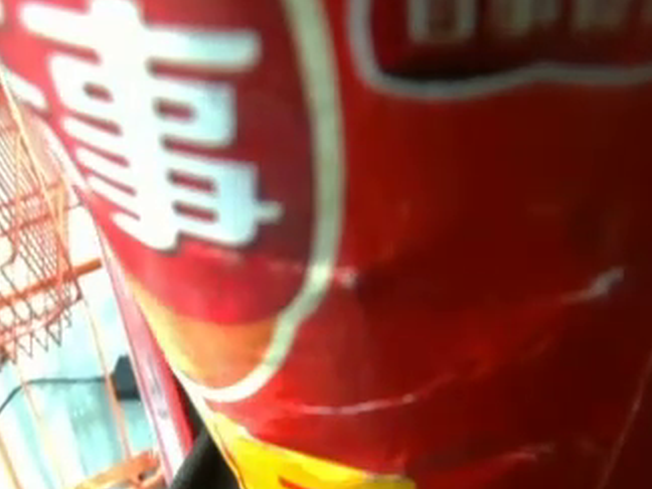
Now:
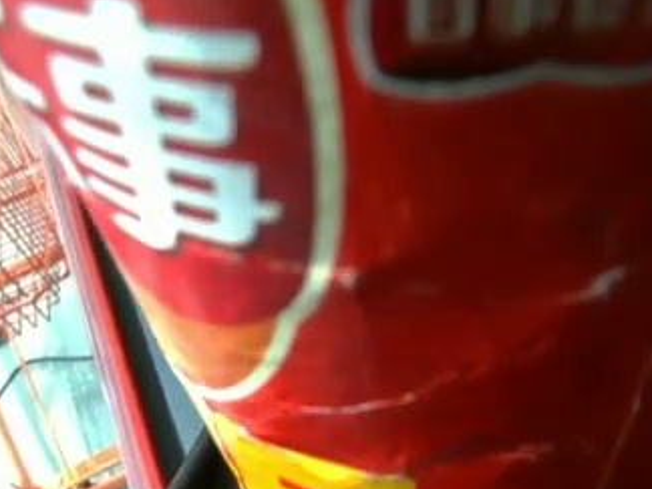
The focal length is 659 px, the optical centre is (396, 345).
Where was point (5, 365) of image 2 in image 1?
[4, 384]
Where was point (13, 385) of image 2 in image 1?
[11, 404]
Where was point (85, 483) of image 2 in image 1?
out of view
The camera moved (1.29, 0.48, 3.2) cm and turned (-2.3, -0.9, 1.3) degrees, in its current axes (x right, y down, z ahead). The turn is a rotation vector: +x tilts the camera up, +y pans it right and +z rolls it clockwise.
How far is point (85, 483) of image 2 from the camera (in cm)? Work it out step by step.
In image 1: out of view, so can't triangulate
Estimated depth ≈ 115.3 cm
